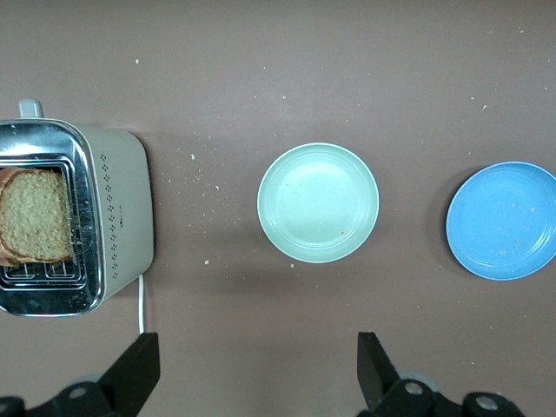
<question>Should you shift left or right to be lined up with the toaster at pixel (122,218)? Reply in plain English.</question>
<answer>Compared with the jaws, the toaster at pixel (122,218) is off to the left.</answer>
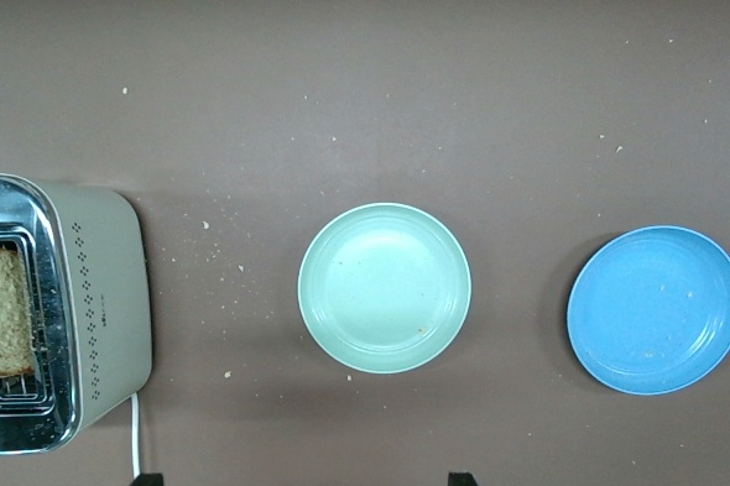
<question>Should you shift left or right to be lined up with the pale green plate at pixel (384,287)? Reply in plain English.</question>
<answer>Compared with the jaws, the pale green plate at pixel (384,287) is off to the right.</answer>
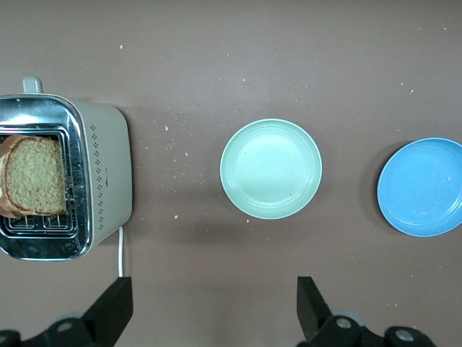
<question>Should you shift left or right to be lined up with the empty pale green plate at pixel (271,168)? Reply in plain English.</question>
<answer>Compared with the jaws, the empty pale green plate at pixel (271,168) is off to the right.</answer>
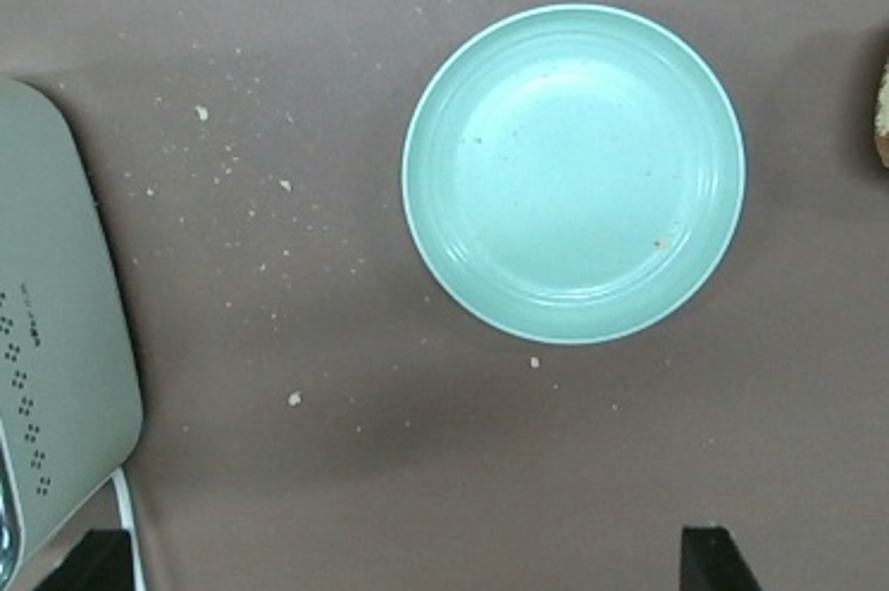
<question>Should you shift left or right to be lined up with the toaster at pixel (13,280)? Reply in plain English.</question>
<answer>Compared with the jaws, the toaster at pixel (13,280) is off to the left.</answer>
